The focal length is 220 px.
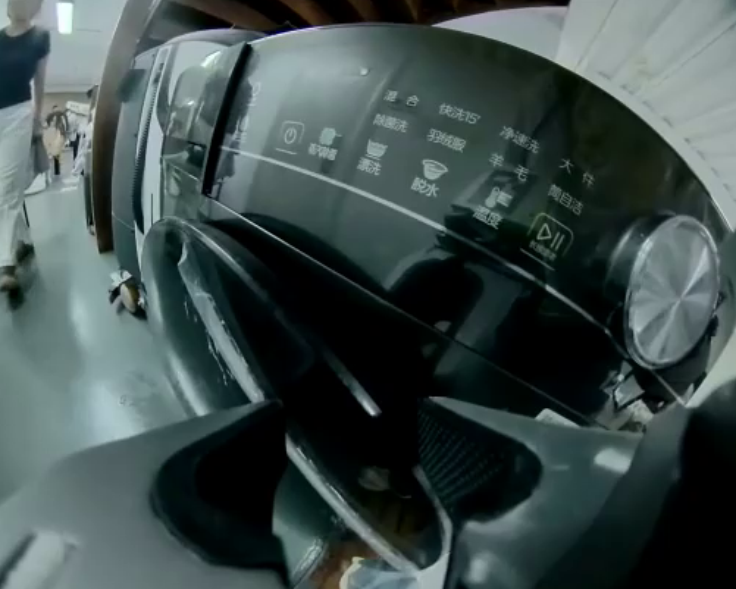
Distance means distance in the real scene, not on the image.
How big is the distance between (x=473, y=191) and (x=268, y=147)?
116mm

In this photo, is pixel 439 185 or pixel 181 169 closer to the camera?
pixel 439 185

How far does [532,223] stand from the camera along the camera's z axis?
7.4cm

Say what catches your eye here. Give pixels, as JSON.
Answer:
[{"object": "person", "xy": [11, 135]}]

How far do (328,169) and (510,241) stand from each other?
0.09 meters

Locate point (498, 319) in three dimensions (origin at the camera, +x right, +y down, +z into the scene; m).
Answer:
(0.056, 0.011, 0.089)

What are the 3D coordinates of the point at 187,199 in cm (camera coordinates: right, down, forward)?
(-17.7, -9.5, 16.9)

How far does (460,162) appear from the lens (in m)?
0.08

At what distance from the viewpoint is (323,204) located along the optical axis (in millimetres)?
106

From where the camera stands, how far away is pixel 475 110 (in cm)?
6.9

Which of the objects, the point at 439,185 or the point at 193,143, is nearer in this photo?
the point at 439,185

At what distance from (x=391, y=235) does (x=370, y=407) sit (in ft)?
0.24

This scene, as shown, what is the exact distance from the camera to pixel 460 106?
0.07 m

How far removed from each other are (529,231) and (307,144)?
0.364ft

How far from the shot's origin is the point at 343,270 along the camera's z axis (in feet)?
0.37

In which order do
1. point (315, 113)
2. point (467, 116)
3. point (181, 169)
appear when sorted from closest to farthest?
point (467, 116) < point (315, 113) < point (181, 169)

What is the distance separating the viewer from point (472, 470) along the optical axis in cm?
5.2

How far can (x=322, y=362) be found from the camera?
0.09 meters
